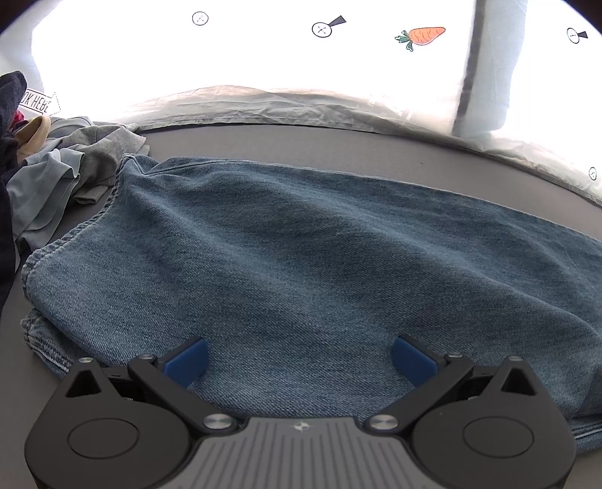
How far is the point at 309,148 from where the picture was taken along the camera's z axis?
12.60 inches

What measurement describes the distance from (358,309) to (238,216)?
0.114 m

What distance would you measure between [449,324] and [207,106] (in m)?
0.462

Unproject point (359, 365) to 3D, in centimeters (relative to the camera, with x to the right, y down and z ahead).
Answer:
(3.1, 4.8, 14.2)

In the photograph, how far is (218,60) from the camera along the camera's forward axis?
13.26 inches

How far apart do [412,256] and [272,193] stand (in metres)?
0.110

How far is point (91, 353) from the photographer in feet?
0.426

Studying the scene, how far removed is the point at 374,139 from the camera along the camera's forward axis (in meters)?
0.346

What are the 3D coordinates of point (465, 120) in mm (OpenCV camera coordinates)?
(247, -231, 318)

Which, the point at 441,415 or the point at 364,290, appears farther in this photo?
the point at 364,290

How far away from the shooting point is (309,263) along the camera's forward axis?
0.181m

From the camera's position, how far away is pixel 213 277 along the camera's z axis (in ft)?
0.556

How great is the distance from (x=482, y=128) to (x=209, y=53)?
1.444 feet

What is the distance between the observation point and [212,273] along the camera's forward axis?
0.559ft

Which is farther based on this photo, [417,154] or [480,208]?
[417,154]

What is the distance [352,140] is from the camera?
342 mm
